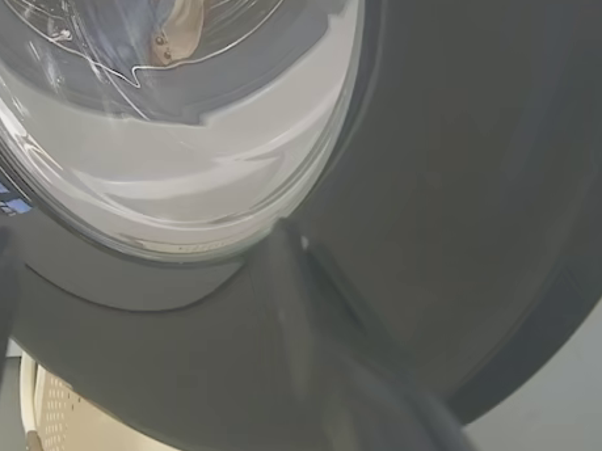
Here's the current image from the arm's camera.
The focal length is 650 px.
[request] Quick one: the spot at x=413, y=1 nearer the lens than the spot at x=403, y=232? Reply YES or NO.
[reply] YES
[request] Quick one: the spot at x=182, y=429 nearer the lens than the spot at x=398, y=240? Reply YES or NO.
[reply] NO
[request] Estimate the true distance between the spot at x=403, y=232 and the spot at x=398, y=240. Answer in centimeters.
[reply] About 0.4 centimeters
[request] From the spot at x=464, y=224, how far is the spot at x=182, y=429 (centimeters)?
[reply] About 18.9 centimeters
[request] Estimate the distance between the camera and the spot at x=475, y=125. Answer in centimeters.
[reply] About 18.9 centimeters
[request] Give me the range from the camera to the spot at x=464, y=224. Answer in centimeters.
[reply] About 20.4 centimeters
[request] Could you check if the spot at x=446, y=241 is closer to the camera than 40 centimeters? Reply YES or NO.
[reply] YES
